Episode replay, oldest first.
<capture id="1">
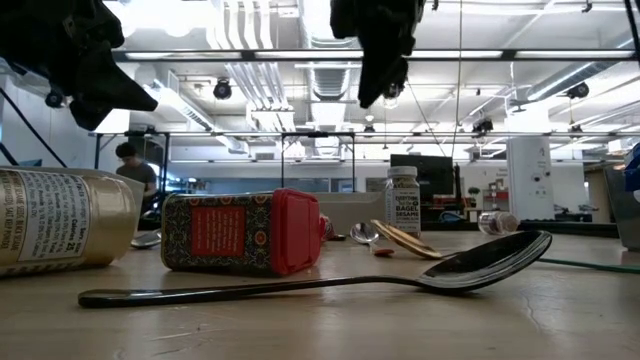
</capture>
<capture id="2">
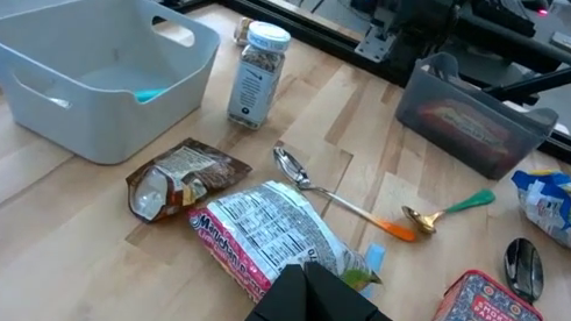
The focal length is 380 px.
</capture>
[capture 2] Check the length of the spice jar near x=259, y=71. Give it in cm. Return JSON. {"estimate_cm": 11.0}
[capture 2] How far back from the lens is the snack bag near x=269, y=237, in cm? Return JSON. {"estimate_cm": 26.6}
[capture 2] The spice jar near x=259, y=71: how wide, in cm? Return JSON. {"estimate_cm": 4.6}
